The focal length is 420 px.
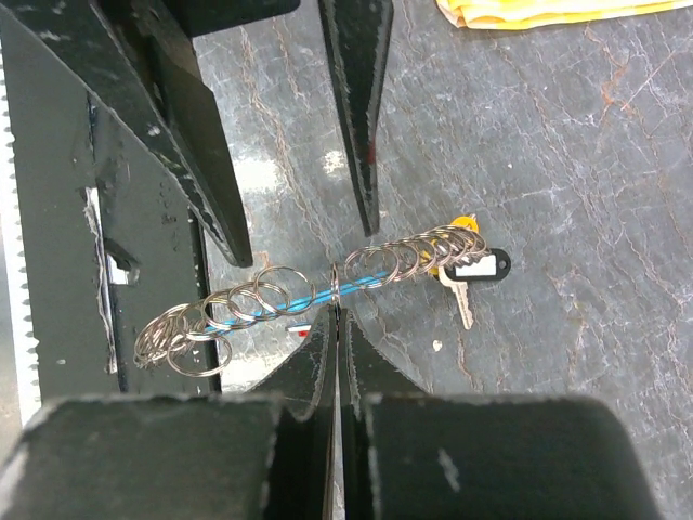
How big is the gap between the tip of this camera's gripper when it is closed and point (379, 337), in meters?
0.146

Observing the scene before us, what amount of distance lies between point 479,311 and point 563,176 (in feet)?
0.373

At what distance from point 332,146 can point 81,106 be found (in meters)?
0.175

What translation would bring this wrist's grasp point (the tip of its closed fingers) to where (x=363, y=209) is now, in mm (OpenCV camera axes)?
(8, -36, -21)

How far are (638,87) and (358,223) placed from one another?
0.225 m

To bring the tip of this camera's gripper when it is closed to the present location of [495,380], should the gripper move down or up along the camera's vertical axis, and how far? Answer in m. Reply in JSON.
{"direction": "down", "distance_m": 0.062}

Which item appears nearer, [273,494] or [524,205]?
[273,494]

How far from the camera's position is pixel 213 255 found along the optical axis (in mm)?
290

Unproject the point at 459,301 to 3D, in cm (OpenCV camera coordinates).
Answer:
(7.9, 2.8, 29.1)

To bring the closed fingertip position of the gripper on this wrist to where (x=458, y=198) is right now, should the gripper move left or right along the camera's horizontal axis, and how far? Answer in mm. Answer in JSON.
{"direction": "right", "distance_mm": 81}

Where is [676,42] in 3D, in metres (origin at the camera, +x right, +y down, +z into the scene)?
(0.240, -0.158, 0.304)

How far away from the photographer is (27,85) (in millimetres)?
288

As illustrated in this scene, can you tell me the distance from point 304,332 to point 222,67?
19.3cm

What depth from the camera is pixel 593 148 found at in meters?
0.299

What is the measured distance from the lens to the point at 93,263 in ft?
0.931

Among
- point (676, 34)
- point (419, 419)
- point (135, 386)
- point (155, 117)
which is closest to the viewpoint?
point (419, 419)

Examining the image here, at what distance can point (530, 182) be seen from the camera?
29.7 cm

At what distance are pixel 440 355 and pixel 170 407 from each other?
0.896 ft

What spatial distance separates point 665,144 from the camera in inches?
11.82

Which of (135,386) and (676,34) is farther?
(676,34)

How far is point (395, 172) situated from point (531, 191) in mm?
96

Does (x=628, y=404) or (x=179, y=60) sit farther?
(x=628, y=404)

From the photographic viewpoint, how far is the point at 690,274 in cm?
29.6

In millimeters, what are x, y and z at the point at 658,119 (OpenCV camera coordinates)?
(226, -102, 301)

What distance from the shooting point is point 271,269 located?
28.9 cm

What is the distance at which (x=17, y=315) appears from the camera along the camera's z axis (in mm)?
282

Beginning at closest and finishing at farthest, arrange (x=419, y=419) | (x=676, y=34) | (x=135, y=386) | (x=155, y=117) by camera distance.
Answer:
(x=419, y=419)
(x=155, y=117)
(x=135, y=386)
(x=676, y=34)
